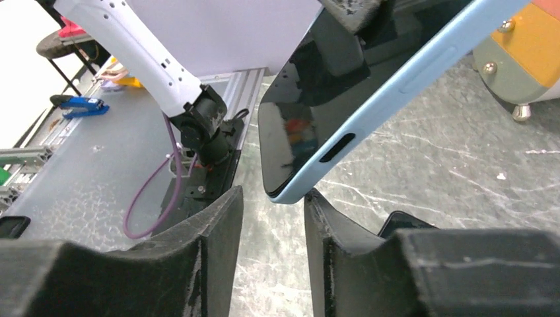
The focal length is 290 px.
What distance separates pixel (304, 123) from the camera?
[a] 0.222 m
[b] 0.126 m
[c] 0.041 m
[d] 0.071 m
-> b
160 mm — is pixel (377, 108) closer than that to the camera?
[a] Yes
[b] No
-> a
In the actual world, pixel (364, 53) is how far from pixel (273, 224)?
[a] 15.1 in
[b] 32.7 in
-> a
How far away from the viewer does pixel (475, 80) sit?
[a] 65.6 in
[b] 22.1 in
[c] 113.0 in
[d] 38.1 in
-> b
